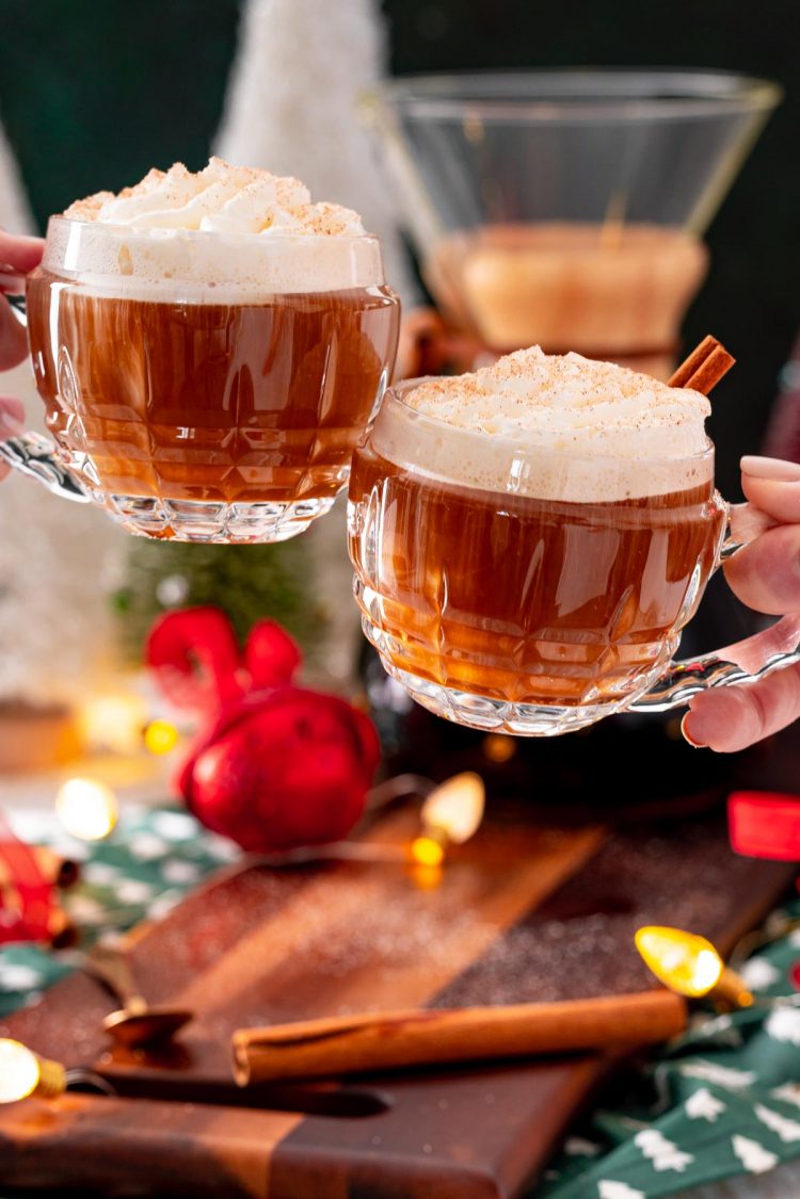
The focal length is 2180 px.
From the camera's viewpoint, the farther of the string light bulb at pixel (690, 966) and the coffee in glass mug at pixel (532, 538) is the string light bulb.
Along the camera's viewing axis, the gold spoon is 669 mm out.
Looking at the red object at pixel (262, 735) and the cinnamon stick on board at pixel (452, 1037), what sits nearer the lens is the cinnamon stick on board.
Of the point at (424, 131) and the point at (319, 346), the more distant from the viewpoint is the point at (424, 131).
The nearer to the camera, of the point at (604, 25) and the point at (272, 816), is the point at (272, 816).
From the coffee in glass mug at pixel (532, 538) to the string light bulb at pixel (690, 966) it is 233 mm.
